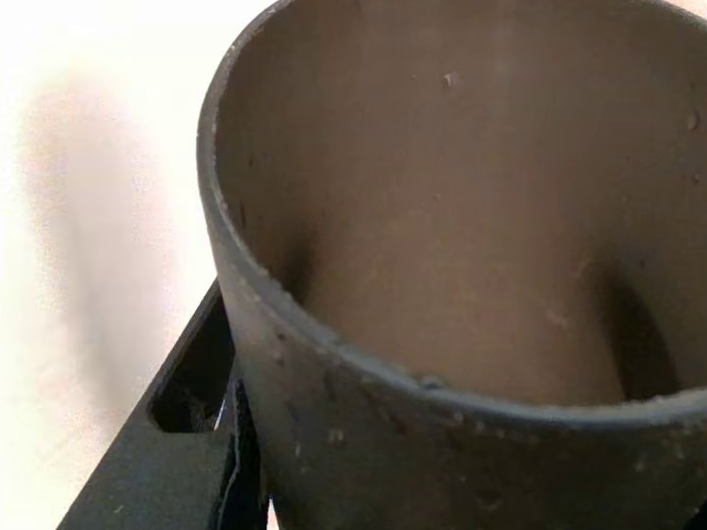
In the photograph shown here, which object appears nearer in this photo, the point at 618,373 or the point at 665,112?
the point at 665,112

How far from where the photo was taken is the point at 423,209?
119 millimetres

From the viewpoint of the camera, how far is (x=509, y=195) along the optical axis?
11.5 centimetres

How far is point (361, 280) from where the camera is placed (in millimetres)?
125

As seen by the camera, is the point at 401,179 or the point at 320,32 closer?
the point at 320,32

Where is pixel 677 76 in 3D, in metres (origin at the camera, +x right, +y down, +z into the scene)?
(0.044, -0.026, 0.085)

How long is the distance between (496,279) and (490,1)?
0.052 metres

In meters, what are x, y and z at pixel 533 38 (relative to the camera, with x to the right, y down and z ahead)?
(0.028, -0.035, 0.098)

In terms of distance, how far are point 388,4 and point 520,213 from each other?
43mm

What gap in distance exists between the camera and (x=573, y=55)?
0.096 m

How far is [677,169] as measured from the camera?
8.9 cm

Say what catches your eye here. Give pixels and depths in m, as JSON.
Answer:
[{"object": "cup", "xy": [505, 317], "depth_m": 0.128}]

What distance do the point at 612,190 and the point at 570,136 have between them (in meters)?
0.011

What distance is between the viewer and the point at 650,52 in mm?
87

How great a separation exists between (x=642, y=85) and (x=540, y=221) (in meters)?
0.032

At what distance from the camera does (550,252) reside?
116 millimetres

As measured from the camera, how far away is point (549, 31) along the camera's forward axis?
96mm
